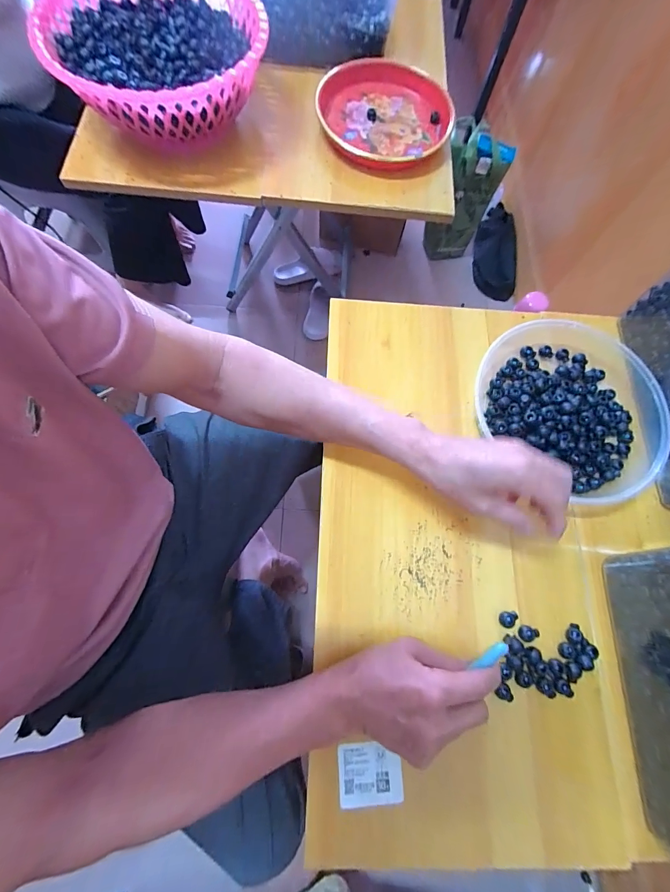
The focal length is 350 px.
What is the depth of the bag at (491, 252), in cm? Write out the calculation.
Edge pixels: (499, 202), (499, 302)
True size ≈ 34.4 cm
Size in the image = 302 - 202 = 100 px
Depth = focal length * true size / size in the image = 350 * 34.4 / 100 = 120.4 cm
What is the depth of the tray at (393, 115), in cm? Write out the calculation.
Edge pixels: (316, 115), (455, 115)
True size ≈ 22.7 cm
Size in the image = 455 - 316 = 139 px
Depth = focal length * true size / size in the image = 350 * 22.7 / 139 = 57.2 cm
